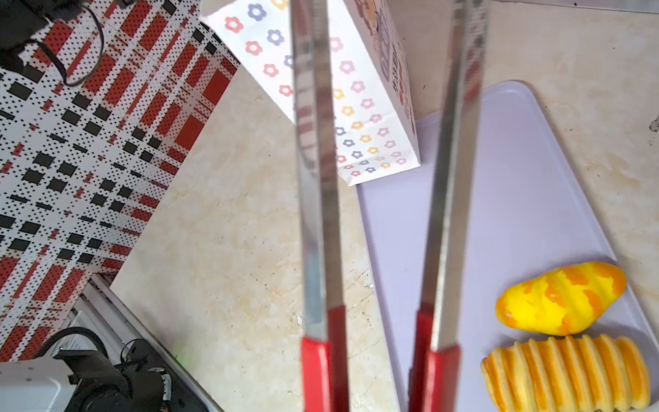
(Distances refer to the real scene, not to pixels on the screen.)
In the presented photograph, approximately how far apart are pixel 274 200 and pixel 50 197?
15.83 inches

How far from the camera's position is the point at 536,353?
297mm

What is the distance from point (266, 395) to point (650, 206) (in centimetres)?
52.1

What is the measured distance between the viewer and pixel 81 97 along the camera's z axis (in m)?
0.640

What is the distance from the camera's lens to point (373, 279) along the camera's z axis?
43.5 cm

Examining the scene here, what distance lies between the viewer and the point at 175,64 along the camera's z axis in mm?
731

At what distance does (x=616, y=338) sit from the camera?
0.296m

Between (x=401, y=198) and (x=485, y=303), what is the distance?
0.562ft

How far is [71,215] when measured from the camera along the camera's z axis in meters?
0.688

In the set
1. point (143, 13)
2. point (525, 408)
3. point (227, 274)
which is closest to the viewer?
point (525, 408)

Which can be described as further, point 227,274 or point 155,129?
point 155,129

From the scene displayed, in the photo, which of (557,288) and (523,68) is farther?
(523,68)

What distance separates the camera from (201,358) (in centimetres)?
54.5

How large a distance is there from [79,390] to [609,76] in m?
0.738

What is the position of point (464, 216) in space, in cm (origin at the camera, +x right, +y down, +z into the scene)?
(2.3, 0.2, 5.3)

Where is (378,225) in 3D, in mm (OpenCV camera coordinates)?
(73, 26, 464)

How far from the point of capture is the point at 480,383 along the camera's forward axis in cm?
34.3

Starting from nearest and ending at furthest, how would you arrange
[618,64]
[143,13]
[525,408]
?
[525,408], [618,64], [143,13]

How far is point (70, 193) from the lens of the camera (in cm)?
67.7

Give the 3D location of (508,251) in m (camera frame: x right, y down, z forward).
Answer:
(0.216, 0.052, 0.370)

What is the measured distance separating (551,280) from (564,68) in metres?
0.277

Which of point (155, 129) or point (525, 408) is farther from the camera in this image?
point (155, 129)

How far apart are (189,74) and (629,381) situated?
2.798 ft
